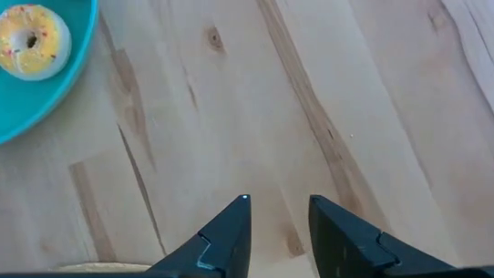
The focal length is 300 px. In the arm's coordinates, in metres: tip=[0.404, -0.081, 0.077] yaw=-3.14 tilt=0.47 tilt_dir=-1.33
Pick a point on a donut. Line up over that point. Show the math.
Donut: at (31, 34)
Spot straight below the gripper: (288, 203)
Error right in the picture: about -0.162 m
Error up in the picture: about 0.107 m
Picture right, in the arm's axes = (cos(yaw), sin(yaw)) = (cos(-3.14), sin(-3.14)) = (-1.000, -0.002)
Picture up, in the arm's axes = (-sin(yaw), cos(yaw)) = (0.002, -1.000)
Move = error right * picture right + error up * picture up = -0.162 * (-1.000, -0.002) + 0.107 * (0.002, -1.000) = (0.162, -0.107) m
New position = tip + move = (0.404, -0.081) + (0.162, -0.107) = (0.566, -0.188) m
Length of the move = sqrt(0.162^2 + (-0.107)^2) = 0.194 m
Already lined up (within 0.02 m)? 0.194 >= 0.02, so no
